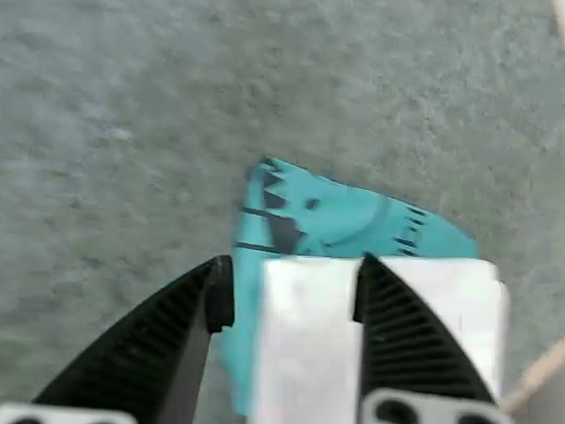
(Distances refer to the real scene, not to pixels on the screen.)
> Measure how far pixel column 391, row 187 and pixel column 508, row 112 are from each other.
0.133 m.
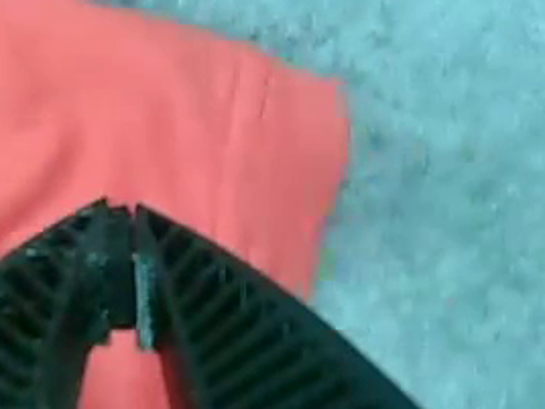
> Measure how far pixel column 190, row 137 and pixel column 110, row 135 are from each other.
0.018 m.
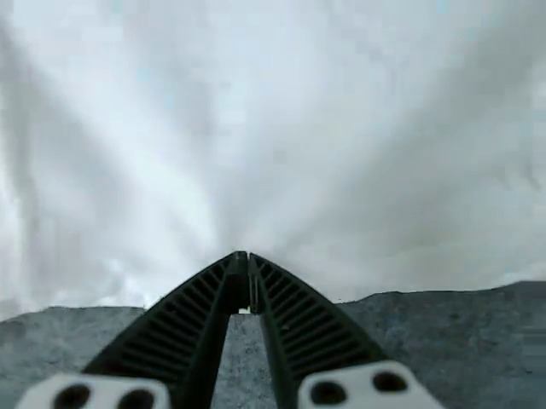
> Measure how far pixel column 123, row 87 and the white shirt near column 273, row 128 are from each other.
0.050 m.
